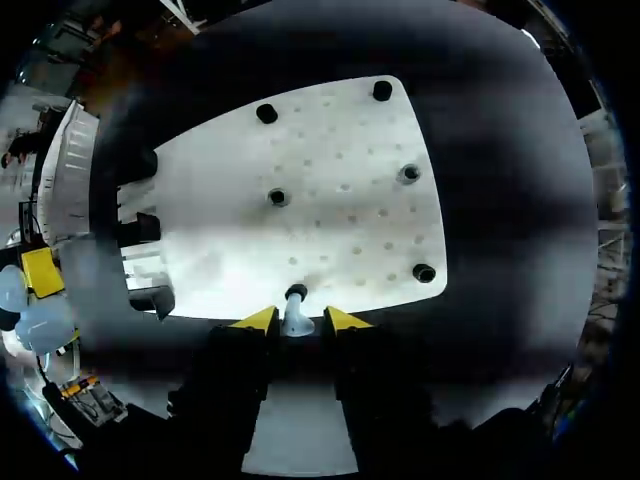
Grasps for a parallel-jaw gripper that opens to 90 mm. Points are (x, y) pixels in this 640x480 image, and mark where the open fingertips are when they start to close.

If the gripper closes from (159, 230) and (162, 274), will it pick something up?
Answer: No

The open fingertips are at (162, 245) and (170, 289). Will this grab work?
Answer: No

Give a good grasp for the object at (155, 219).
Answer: [[156, 205], [160, 249]]

